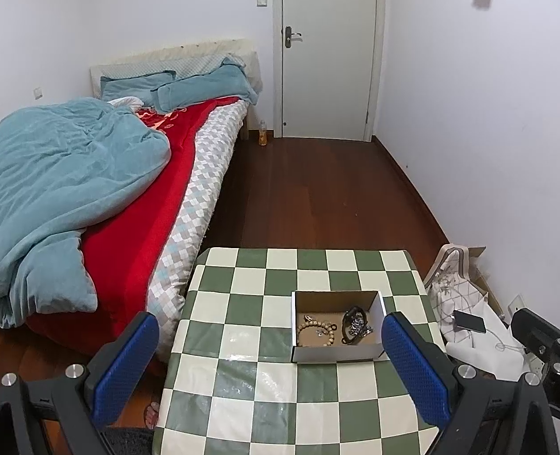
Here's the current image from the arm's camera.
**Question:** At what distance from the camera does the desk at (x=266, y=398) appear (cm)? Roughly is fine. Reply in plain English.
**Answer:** 41cm, roughly.

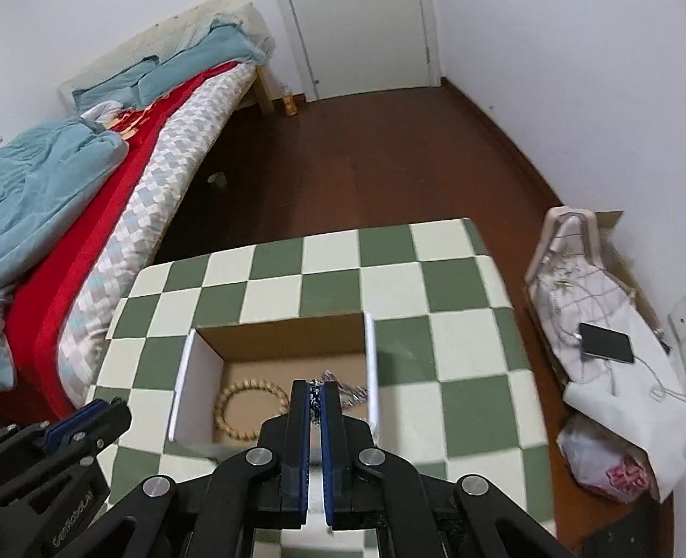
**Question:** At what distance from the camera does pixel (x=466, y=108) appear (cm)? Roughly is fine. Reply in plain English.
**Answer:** 169cm, roughly.

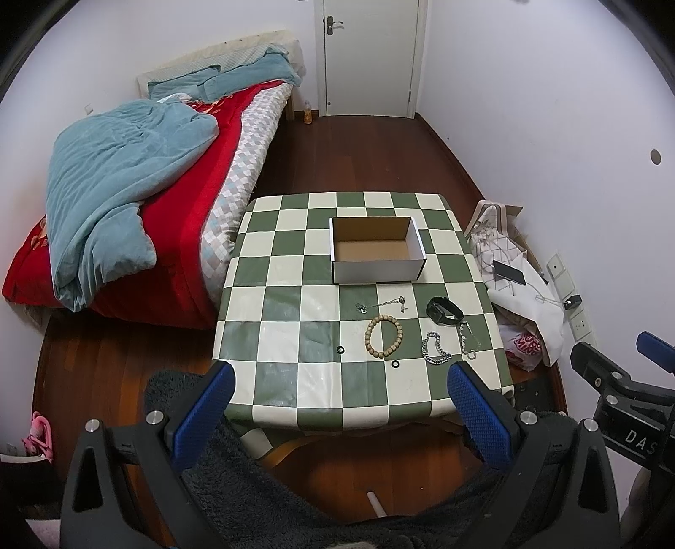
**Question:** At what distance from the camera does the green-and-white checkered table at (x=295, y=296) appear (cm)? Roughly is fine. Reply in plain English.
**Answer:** 51cm, roughly.

